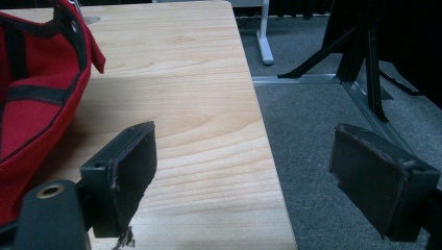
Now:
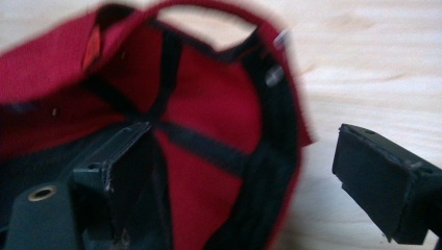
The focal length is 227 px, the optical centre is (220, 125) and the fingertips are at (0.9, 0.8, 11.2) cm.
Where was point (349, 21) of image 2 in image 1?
[181, 38]
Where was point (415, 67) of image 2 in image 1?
[217, 55]
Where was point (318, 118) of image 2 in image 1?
[150, 87]
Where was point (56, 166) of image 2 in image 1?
out of view
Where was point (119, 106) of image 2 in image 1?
out of view
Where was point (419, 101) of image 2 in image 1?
[218, 70]
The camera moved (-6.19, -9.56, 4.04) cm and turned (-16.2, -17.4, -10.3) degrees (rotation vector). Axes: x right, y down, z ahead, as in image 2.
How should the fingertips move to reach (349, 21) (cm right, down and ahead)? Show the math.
Same point in image 1: (181, 38)
Lens distortion: small
Without the rotation = (181, 38) rotated by (16.2, 17.4, 10.3) degrees = (276, -48)
Parallax in x = 276 - 349 = -73 px
Pixels from centre = 276 - 220 = 56 px
Depth = (focal length * move right - pixels from centre * move ahead) / parallax = (227 * (-6.19) - 56 * 4.04) / (-73) = (-1405.13 - 226.24) / (-73) = -1631.37 / (-73) = 22.3 cm
Right of the camera: about 12.9 cm
Down from the camera: about -10.4 cm
Offset = (right, down, depth) - fingertips = (12.9, -10.4, 22.3) - (0.9, 0.8, 11.2) = (12.0, -11.2, 11.1) cm
Would the fingertips close on that exact spot? no
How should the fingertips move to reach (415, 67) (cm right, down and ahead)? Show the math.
Same point in image 1: (217, 55)
Lens distortion: small
Without the rotation = (217, 55) rotated by (16.2, 17.4, 10.3) degrees = (315, -23)
Parallax in x = 315 - 415 = -100 px
Pixels from centre = 315 - 220 = 95 px
Depth = (focal length * move right - pixels from centre * move ahead) / parallax = (227 * (-6.19) - 95 * 4.04) / (-100) = (-1405.13 - 383.8) / (-100) = -1788.93 / (-100) = 17.9 cm
Right of the camera: about 15.6 cm
Down from the camera: about -4.7 cm
Offset = (right, down, depth) - fingertips = (15.6, -4.7, 17.9) - (0.9, 0.8, 11.2) = (14.7, -5.5, 6.7) cm
Would the fingertips close on that exact spot? no
